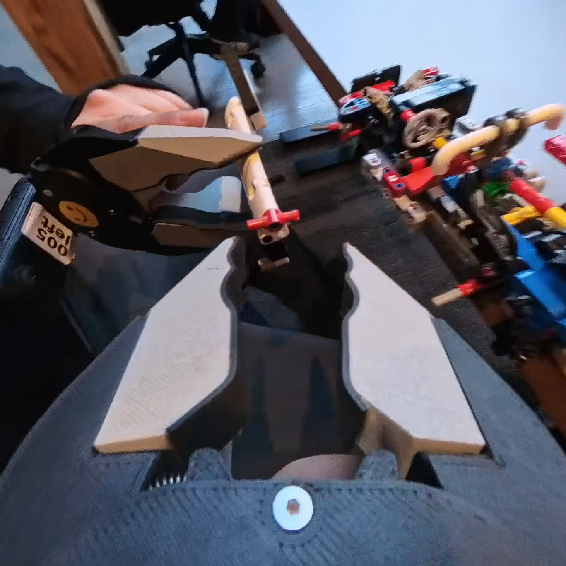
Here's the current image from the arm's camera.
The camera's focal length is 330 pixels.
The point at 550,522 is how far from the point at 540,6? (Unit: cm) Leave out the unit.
50.8
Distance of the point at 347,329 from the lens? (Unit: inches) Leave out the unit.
3.6
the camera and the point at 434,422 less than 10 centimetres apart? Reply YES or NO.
YES
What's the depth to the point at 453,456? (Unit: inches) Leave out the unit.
2.4
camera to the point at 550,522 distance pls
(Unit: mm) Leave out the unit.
51
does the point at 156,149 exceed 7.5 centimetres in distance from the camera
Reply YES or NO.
YES
